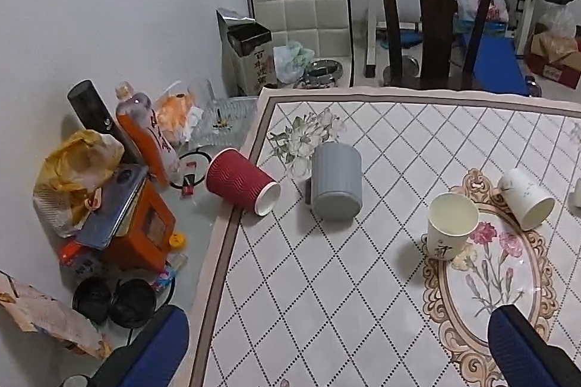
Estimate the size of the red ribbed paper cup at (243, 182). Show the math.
True size ≈ 12.5 cm
Edges: (211, 163), (276, 201)
Size in pixels = √((276 - 211)² + (201 - 163)²) = 75 px
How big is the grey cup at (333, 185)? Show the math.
True size ≈ 12.3 cm
Edges: (332, 220), (335, 142)
Size in pixels = √((335 - 332)² + (220 - 142)²) = 78 px
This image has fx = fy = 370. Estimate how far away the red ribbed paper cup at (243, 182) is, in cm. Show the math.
Distance = focal length · true size / size in pixels = 370 · 12.5 / 75 = 61.7 cm
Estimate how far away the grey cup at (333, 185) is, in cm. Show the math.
Distance = focal length · true size / size in pixels = 370 · 12.3 / 78 = 58.3 cm
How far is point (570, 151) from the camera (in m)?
0.648
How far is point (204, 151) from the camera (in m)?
0.708
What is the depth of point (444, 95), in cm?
76.6
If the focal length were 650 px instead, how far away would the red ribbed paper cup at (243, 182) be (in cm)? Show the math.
Distance = focal length · true size / size in pixels = 650 · 12.5 / 75 = 108.3 cm
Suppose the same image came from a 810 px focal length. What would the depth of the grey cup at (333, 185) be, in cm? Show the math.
Distance = focal length · true size / size in pixels = 810 · 12.3 / 78 = 127.7 cm
